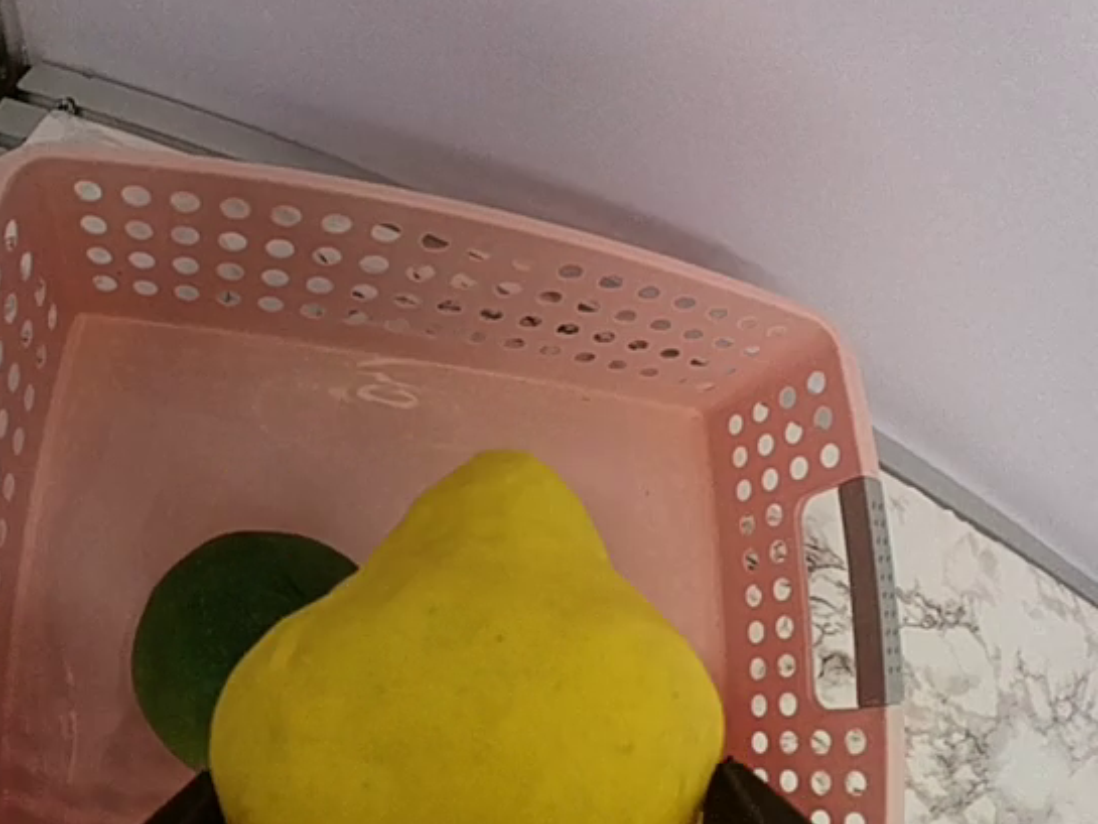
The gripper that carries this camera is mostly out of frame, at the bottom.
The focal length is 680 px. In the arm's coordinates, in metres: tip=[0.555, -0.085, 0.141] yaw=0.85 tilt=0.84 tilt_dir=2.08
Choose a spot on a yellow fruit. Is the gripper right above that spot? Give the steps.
Yellow fruit: at (474, 738)
Going straight down, the gripper lands at: (472, 808)
Gap right in the picture ~ -0.008 m
Gap up in the picture ~ 0.013 m
Picture right, in the arm's axes = (cos(yaw), sin(yaw)) = (cos(0.85), sin(0.85)) = (0.660, 0.751)
Picture up, in the arm's axes = (-sin(yaw), cos(yaw)) = (-0.751, 0.660)
Move = gap right * picture right + gap up * picture up = -0.008 * (0.660, 0.751) + 0.013 * (-0.751, 0.660) = (-0.015, 0.003) m
Goal = tip + move = (0.555, -0.085) + (-0.015, 0.003) = (0.540, -0.082) m
Length of the move = sqrt((-0.015)**2 + 0.003**2) = 0.015 m
Lined up (within 0.02 m)? 0.015 < 0.02, so yes
